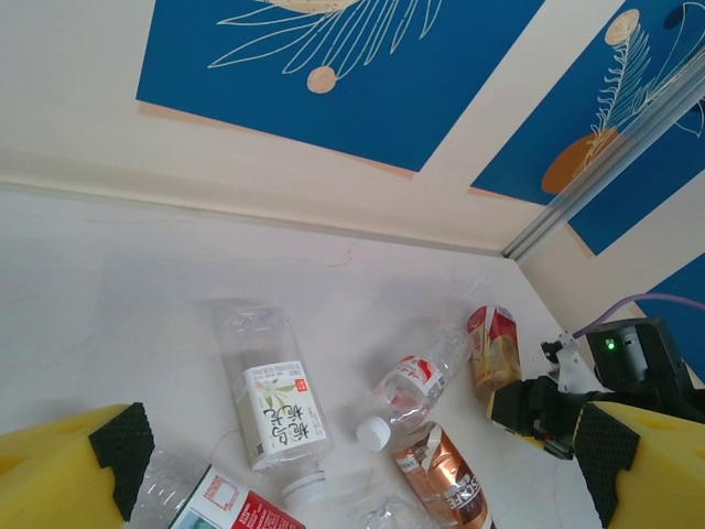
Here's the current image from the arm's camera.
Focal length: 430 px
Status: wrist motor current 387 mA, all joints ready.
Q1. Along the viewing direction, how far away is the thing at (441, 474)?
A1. 0.424 metres from the camera.

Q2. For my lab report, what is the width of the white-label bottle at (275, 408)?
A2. It measures about 0.072 metres.

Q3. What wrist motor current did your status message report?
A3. 387 mA

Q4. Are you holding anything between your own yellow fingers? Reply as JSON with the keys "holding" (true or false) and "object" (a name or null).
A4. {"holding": false, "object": null}

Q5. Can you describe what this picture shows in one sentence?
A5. Clear plastic bottles and metallic drink containers lie on a white surface between two yellow gripper fingers with black tips, with another dark robotic device at the right and blue artwork on the wall behind.

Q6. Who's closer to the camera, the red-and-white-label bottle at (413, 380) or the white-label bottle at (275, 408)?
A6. Looks like the white-label bottle.

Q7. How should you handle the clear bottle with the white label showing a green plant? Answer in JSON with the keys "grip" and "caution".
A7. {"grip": "close the fingers gently around the middle of the bottle", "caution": "thin plastic can crumple or slip if squeezed too hard"}

